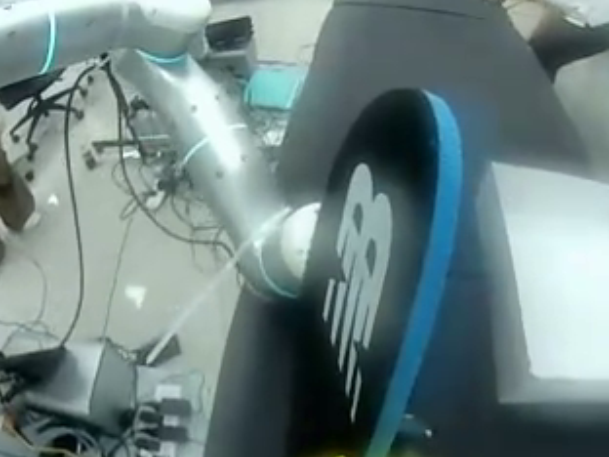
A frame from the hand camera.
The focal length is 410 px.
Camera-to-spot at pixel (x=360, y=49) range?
112.1 cm.

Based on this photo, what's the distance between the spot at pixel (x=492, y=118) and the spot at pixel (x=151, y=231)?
145.6 cm.

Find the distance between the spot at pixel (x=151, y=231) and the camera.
177.4 cm.

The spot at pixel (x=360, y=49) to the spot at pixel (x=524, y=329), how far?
94.6 cm.

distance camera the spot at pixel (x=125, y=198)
194.0 cm.

